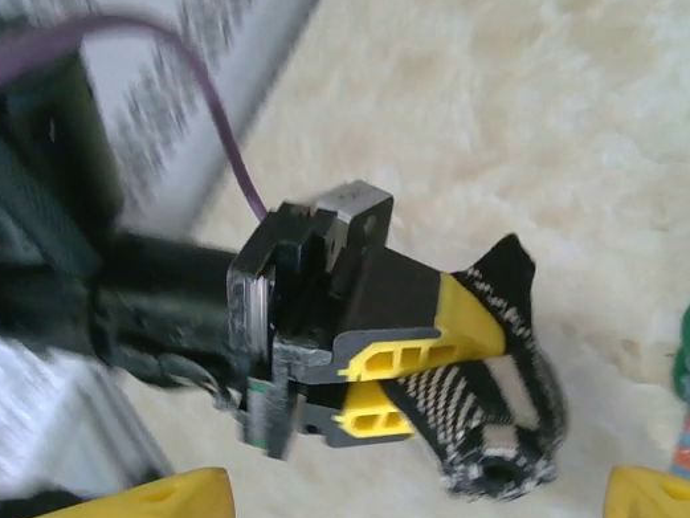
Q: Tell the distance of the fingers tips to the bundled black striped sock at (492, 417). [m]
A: 0.085 meters
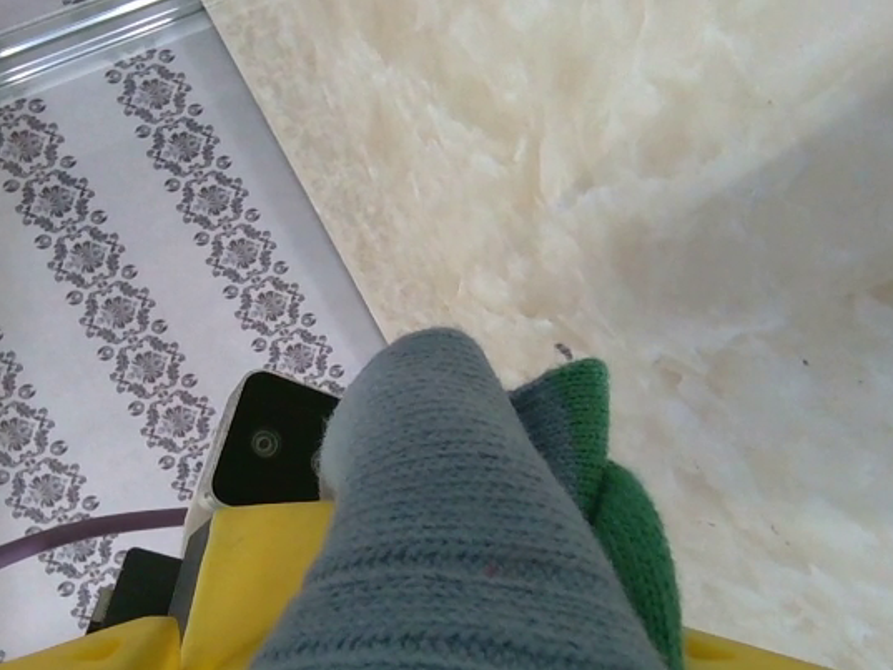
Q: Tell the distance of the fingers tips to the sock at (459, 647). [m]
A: 0.038 meters
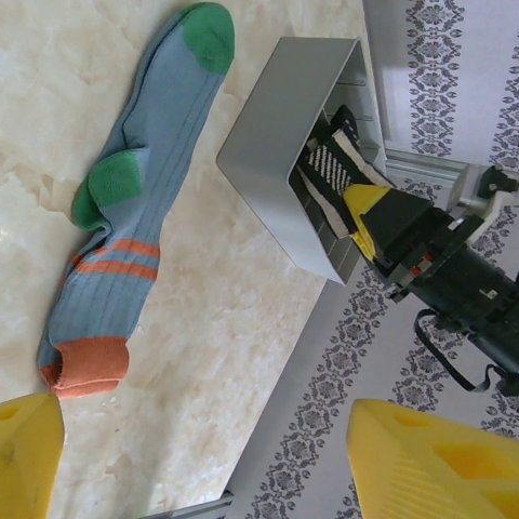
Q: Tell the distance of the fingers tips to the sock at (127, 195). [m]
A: 0.241 meters
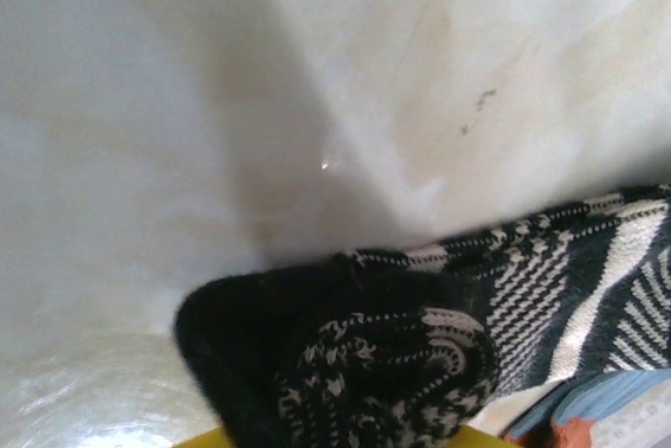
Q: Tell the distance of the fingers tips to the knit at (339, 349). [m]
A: 0.028 meters
